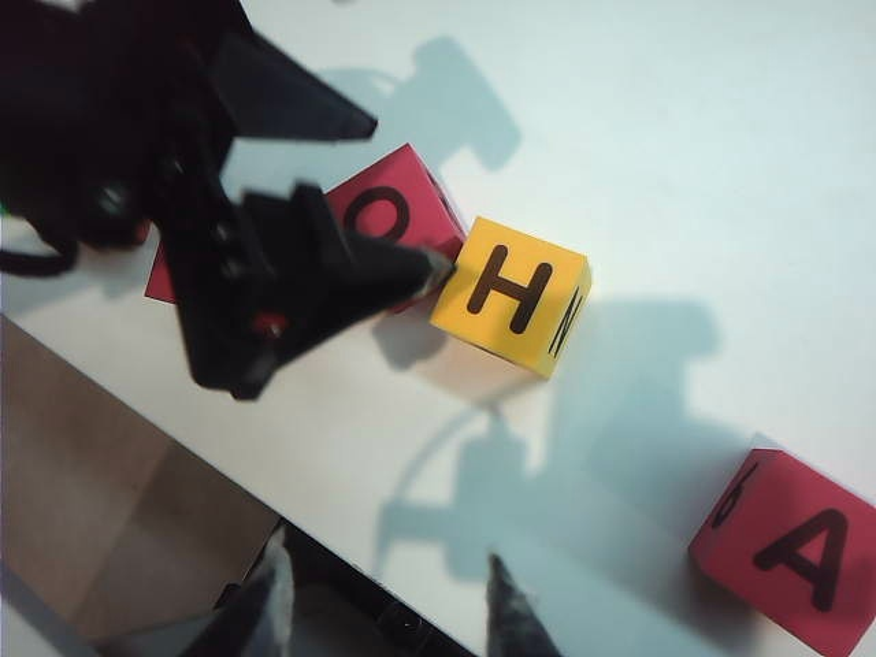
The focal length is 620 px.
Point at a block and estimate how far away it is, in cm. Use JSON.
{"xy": [786, 539], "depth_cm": 21.4}
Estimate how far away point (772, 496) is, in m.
0.217
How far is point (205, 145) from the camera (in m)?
0.165
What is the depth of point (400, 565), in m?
0.298
